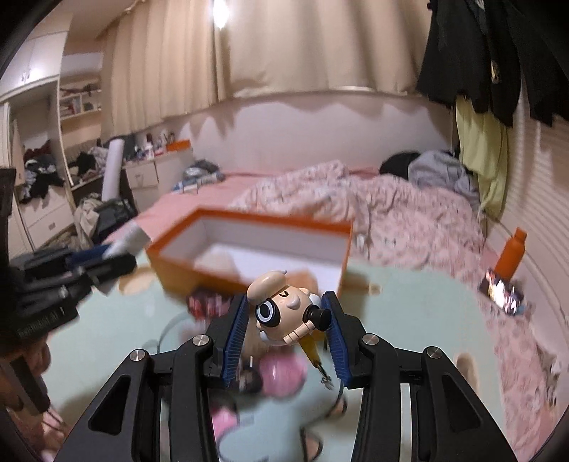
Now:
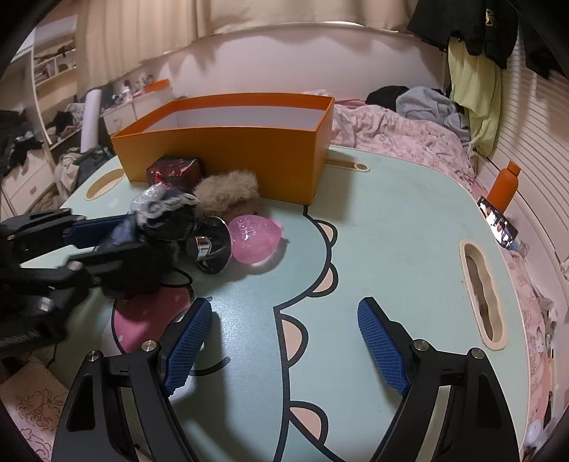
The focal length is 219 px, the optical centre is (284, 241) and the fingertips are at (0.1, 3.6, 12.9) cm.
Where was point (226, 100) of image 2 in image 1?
[252, 218]
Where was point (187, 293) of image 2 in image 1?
[233, 414]
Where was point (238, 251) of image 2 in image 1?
[268, 387]
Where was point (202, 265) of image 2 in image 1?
[242, 392]
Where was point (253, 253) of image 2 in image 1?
[282, 390]
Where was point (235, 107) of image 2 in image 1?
[261, 225]
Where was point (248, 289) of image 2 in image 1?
[277, 415]
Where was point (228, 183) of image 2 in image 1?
[262, 337]
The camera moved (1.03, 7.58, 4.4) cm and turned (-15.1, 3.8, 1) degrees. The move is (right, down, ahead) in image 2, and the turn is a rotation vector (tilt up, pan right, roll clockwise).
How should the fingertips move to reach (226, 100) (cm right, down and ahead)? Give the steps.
Match in image 1: (252, 218)
Lens distortion: too large to triangulate
Depth by eye ≈ 24.1 cm
Right of the camera ≈ -7.8 cm
Down from the camera ≈ -18.8 cm
Offset = (right, down, depth) − fingertips = (-7.8, -18.8, 24.1) − (0.1, 3.6, 12.9) = (-7.9, -22.4, 11.2) cm
Between the fingers? no
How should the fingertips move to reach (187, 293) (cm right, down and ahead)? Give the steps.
Match in image 1: (233, 414)
Lens distortion: too large to triangulate
Depth by eye ≈ 12.8 cm
Right of the camera ≈ -6.3 cm
Down from the camera ≈ 3.3 cm
Offset = (right, down, depth) − fingertips = (-6.3, 3.3, 12.8) − (0.1, 3.6, 12.9) = (-6.4, -0.3, -0.1) cm
Between the fingers? no
